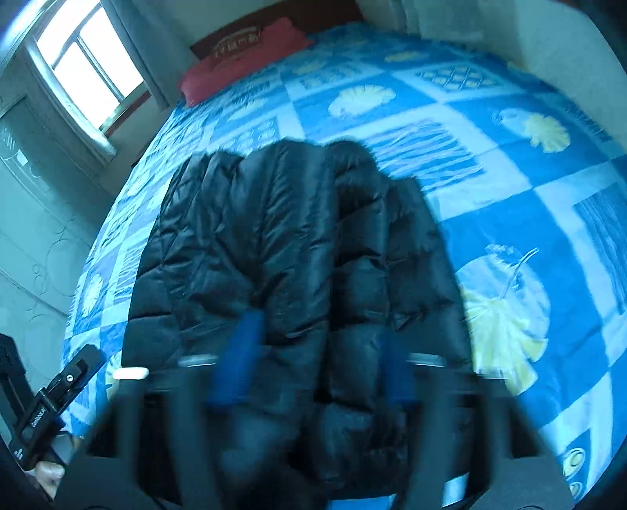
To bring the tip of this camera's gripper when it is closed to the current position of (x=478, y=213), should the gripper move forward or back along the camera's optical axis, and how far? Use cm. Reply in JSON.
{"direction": "forward", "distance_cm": 7.3}

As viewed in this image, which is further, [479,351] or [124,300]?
[124,300]

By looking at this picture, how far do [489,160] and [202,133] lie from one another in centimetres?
75.5

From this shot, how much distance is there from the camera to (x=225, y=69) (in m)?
0.97

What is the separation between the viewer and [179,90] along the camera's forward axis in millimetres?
1217

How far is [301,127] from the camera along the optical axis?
1.335ft

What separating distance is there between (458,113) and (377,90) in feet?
0.61

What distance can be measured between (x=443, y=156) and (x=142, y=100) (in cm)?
213.3

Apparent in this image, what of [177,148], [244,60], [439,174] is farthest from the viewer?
[244,60]

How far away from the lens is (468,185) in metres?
0.22

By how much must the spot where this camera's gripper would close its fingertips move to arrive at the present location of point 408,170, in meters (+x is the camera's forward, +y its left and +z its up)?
(0.136, -0.112, 0.138)

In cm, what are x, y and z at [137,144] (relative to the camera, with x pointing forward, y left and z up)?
(151.4, 155.6, 96.3)

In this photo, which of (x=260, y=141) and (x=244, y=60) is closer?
(x=260, y=141)

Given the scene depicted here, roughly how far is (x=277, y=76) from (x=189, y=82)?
800 mm

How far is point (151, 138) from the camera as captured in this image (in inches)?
59.46

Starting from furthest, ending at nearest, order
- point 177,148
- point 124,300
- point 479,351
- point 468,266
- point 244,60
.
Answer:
1. point 244,60
2. point 177,148
3. point 124,300
4. point 468,266
5. point 479,351

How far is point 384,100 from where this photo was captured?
1.212 feet

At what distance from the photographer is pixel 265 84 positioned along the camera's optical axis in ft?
2.25

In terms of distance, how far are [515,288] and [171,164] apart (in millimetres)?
807

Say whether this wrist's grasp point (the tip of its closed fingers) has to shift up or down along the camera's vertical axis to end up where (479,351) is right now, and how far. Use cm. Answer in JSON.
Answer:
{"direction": "down", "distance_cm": 4.0}

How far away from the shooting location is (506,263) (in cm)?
16.8

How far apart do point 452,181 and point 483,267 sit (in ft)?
0.36

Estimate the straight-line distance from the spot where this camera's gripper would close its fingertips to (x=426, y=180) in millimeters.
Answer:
212

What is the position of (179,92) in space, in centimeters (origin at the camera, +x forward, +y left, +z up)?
(123.3, 97.2, 115.8)

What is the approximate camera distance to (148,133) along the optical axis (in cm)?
147.1

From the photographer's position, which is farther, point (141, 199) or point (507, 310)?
point (141, 199)

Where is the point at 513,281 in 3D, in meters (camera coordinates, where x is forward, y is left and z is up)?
(0.158, -0.175, -0.024)
